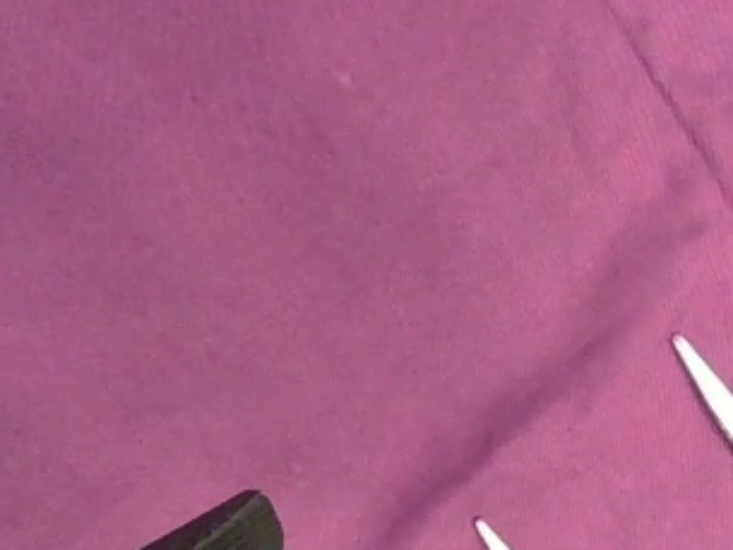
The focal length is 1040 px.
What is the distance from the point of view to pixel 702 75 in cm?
25.1

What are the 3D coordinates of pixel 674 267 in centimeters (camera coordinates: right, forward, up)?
(7.7, 25.2, 0.2)

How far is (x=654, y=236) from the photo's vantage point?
250 millimetres

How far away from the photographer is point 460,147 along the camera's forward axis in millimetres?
237

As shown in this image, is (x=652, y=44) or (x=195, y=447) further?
(x=652, y=44)

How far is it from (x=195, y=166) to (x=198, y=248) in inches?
0.65

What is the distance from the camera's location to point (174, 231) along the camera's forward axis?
0.734 ft

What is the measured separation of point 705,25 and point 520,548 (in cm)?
13.6

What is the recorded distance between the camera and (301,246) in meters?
0.23

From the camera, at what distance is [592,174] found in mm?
245

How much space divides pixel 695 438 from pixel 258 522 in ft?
0.49

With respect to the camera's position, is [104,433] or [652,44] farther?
[652,44]

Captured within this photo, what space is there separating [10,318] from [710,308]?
0.520 feet

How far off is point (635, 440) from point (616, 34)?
0.323ft

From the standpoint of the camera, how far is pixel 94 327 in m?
0.22

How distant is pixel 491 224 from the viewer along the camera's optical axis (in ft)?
0.79

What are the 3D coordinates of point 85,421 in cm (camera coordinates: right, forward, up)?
(-5.5, 22.1, -3.0)

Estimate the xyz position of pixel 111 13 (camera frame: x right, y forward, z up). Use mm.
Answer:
(-47, 219, 50)

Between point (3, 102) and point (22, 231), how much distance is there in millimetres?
24

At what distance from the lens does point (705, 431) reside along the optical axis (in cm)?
25.6
